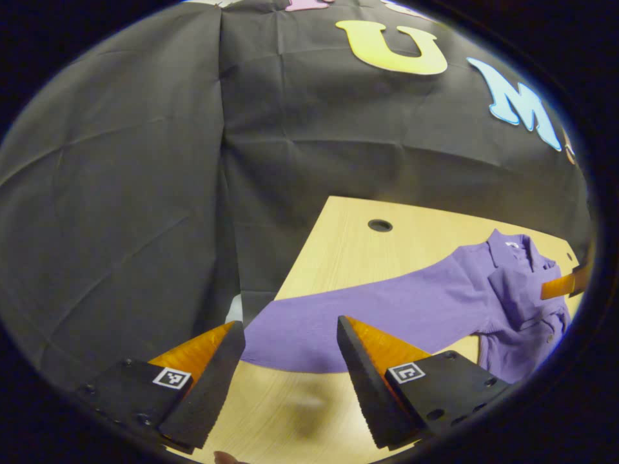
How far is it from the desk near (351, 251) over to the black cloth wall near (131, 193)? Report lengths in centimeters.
59 cm.
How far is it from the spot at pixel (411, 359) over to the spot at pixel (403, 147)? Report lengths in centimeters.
60 cm.
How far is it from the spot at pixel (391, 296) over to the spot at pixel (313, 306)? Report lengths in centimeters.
11 cm.
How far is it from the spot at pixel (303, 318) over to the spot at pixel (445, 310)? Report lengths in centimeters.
21 cm.
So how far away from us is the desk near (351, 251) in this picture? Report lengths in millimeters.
379 mm.
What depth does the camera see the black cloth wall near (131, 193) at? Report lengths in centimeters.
41 cm.
